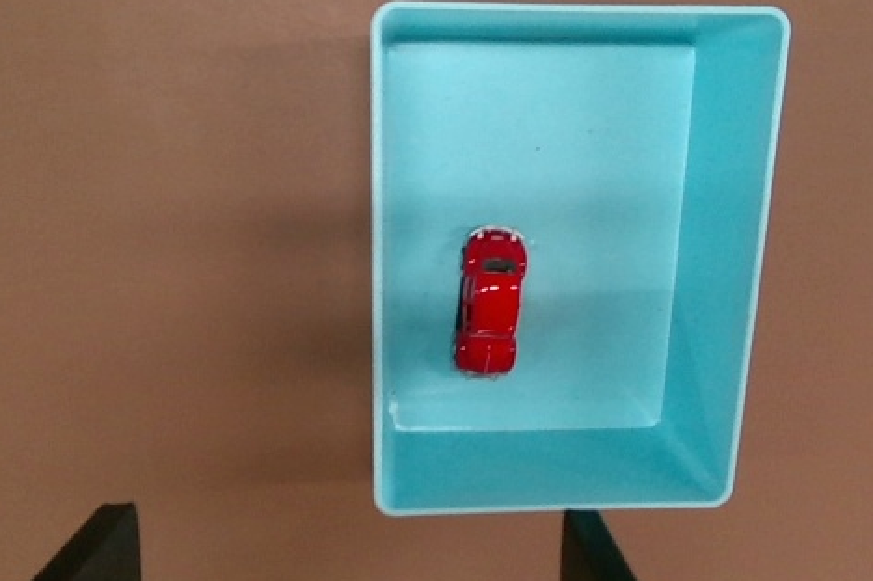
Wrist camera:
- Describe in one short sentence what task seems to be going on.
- A gripper seems to be picking up a toy car from a bin or placing it there.
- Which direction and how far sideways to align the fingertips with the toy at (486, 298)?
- 7.0 cm right
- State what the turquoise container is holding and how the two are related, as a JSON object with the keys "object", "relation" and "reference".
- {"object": "red toy car", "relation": "in", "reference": "turquoise container"}
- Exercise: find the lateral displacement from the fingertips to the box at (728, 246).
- 22.6 cm right
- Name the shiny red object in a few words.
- a toy car
